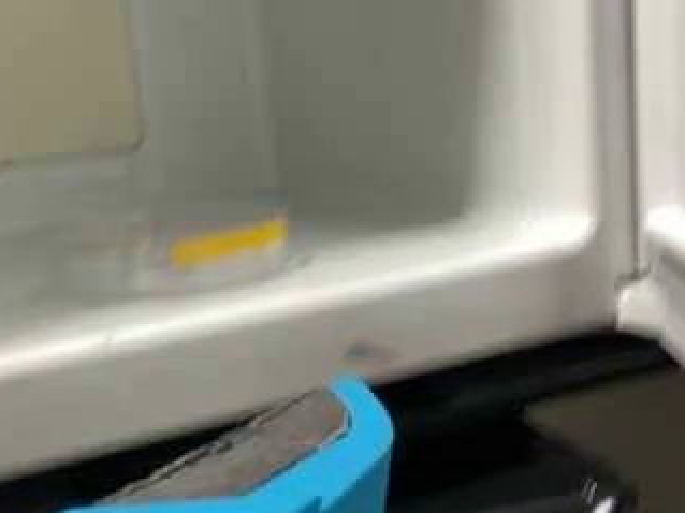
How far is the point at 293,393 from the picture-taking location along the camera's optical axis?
29.9cm

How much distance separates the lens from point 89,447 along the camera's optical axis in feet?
0.888

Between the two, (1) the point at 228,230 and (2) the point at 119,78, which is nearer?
(1) the point at 228,230

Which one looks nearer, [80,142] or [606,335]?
[606,335]

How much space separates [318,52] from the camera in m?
0.495

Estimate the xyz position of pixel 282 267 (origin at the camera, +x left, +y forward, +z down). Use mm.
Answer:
(20, 331, 4)

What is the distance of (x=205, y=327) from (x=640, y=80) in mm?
168

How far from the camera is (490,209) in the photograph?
0.389 m

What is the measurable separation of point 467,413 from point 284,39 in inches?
10.69

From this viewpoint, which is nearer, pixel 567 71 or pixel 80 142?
pixel 567 71

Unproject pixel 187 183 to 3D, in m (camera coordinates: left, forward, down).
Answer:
(0.086, 0.534, -0.041)

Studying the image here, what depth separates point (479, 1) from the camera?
382 mm

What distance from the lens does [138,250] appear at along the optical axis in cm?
31.1

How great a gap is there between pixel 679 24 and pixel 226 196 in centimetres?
28.0

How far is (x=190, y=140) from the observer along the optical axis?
531mm

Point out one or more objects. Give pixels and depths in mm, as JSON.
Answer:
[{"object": "dish", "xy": [215, 254], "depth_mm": 311}, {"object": "incubator", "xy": [71, 415], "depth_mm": 267}]

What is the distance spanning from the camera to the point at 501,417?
33.1 cm

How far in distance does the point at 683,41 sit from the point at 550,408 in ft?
0.409
